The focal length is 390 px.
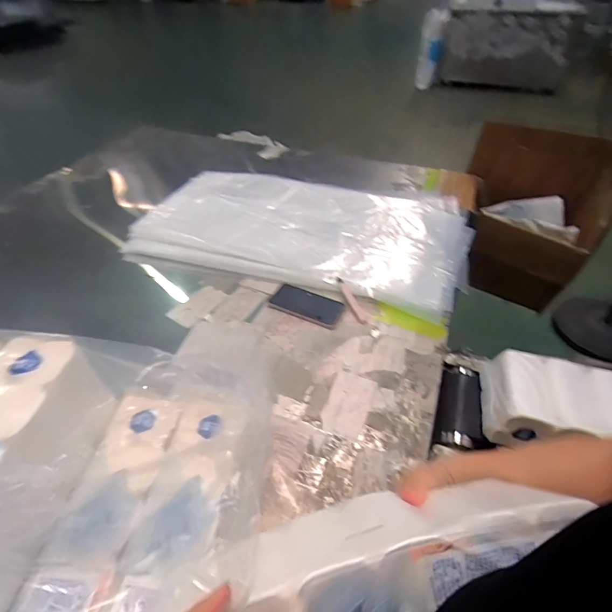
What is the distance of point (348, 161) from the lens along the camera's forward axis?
1.245 m

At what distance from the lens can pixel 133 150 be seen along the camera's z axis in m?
1.513

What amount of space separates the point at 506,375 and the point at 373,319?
0.945 ft

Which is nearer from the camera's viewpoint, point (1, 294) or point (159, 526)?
point (159, 526)

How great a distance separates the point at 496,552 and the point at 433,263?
74.5cm

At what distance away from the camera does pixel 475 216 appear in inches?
45.48

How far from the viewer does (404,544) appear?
0.283 meters

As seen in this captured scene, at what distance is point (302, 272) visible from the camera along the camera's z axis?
0.911m

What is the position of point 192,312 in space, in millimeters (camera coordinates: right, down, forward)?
(-246, 15, 848)

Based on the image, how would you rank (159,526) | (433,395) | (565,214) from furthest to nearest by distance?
(565,214) → (433,395) → (159,526)

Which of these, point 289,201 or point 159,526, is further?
point 289,201

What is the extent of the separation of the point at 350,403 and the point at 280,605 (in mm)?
432

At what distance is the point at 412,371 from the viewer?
2.423ft

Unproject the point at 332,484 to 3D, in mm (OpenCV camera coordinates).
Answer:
(40, 270, 593)

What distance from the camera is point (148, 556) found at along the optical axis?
0.412 m

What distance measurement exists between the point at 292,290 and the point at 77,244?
2.064 feet

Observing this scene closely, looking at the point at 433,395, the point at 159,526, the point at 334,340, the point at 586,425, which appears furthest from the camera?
the point at 334,340

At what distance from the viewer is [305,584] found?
10.82 inches

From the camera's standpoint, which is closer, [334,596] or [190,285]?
[334,596]

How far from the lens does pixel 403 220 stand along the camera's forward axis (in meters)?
1.074

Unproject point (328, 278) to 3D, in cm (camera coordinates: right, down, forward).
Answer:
(5.1, -6.2, 89.6)

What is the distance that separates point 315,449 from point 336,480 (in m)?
0.058

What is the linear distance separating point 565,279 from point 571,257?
6.5cm
